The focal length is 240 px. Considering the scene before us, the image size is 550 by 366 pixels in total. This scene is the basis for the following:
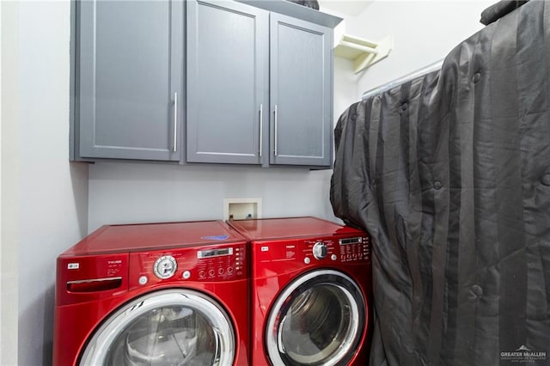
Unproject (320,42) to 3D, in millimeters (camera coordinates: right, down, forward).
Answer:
(301, -921, 1540)

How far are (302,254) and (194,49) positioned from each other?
3.94 feet

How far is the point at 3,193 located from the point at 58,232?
405 millimetres

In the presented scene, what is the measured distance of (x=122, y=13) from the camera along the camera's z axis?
45.1 inches

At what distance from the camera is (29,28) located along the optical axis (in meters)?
0.77

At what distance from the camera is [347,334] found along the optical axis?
116 cm

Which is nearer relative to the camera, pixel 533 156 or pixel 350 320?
pixel 533 156

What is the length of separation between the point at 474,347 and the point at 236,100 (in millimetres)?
1467

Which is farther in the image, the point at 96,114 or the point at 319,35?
the point at 319,35

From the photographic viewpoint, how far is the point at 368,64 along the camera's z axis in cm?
191

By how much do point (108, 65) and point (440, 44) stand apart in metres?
1.86

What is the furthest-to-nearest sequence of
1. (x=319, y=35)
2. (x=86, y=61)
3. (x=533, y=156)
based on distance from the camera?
(x=319, y=35) > (x=86, y=61) > (x=533, y=156)

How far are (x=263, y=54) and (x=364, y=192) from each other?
1001mm

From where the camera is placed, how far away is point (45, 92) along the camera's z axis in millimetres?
880

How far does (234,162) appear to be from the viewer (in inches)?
53.8

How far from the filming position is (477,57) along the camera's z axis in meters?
0.78

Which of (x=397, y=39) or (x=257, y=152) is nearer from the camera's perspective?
(x=257, y=152)

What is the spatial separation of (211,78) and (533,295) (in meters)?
1.55

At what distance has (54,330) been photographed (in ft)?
2.56

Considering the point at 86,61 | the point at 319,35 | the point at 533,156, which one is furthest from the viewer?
the point at 319,35

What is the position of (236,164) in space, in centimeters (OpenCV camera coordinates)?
(-23, -11, 139)

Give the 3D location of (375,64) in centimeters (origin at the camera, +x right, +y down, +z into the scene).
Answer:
(81, -96, 189)

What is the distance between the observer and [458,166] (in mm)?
832
